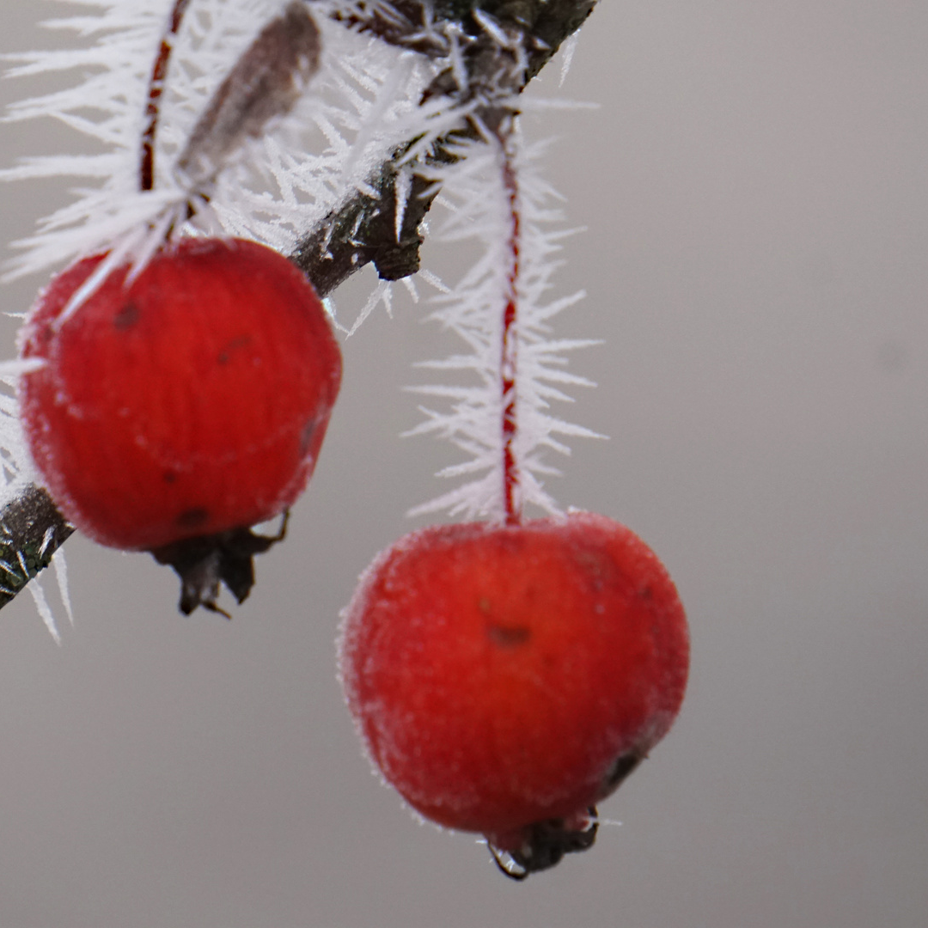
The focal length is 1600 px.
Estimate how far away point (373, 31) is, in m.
0.078
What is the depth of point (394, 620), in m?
0.078
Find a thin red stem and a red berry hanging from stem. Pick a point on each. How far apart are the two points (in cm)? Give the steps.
Thin red stem: at (510, 335), depth: about 7.9 cm
Red berry hanging from stem: at (514, 627), depth: about 7.6 cm
Difference in the image plane: about 1.4 cm
Depth difference = 7.9 - 7.6 = 0.3 cm
Straight-line distance = sqrt(difference in the image plane^2 + depth difference^2) = sqrt(1.4^2 + 0.3^2) = 1.4 cm
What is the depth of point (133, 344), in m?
0.070
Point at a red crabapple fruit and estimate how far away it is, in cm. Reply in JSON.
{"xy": [182, 405], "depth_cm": 7.0}
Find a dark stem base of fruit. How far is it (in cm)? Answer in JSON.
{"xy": [217, 564], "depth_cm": 7.6}
